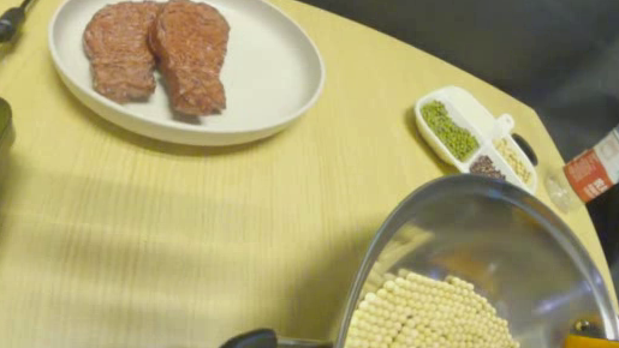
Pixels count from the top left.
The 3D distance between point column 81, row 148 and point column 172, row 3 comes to 0.152 m.
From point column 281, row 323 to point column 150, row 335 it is 0.068 m.
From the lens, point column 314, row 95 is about 0.264 m away.
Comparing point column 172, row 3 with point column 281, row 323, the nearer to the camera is point column 281, row 323.
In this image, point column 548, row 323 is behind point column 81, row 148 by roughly 0.051 m.
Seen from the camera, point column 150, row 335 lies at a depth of 0.149 m.
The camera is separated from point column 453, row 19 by 0.485 m.
